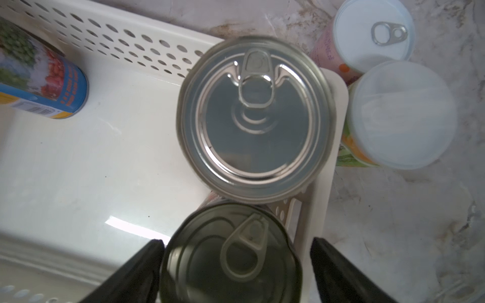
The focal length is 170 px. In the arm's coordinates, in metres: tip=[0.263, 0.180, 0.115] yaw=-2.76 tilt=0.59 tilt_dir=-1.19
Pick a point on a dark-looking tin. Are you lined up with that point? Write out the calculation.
Dark-looking tin: pixel (230, 257)
Spot straight below the gripper: (240, 247)
Gap right in the picture ≈ -0.005 m
Gap up in the picture ≈ -0.001 m
Picture right, in the arm's axes = (cos(yaw), sin(yaw)) = (cos(-2.76), sin(-2.76)) = (-0.928, -0.372)
Picture up, in the arm's axes = (-sin(yaw), cos(yaw)) = (0.372, -0.928)
Move = gap right × picture right + gap up × picture up = -0.005 × (-0.928, -0.372) + (-0.001) × (0.372, -0.928) = (0.004, 0.003) m
Goal = tip + move = (0.263, 0.180) + (0.004, 0.003) = (0.267, 0.183) m
Distance to move = √(0.004² + 0.003²) = 0.005 m
Lined up (within 0.02 m)? 0.005 < 0.02, so yes
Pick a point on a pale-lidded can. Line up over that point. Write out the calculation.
Pale-lidded can: pixel (398, 112)
Spot straight below the gripper: (240, 247)
Gap right in the picture ≈ 0.113 m
Gap up in the picture ≈ 0.080 m
Picture right, in the arm's axes = (cos(yaw), sin(yaw)) = (cos(-2.76), sin(-2.76)) = (-0.928, -0.372)
Picture up, in the arm's axes = (-sin(yaw), cos(yaw)) = (0.372, -0.928)
Move = gap right × picture right + gap up × picture up = 0.113 × (-0.928, -0.372) + 0.080 × (0.372, -0.928) = (-0.075, -0.116) m
Goal = tip + move = (0.263, 0.180) + (-0.075, -0.116) = (0.188, 0.064) m
Distance to move = √((-0.075)² + (-0.116)²) = 0.138 m
Already lined up (within 0.02 m)? 0.138 ≥ 0.02, so no
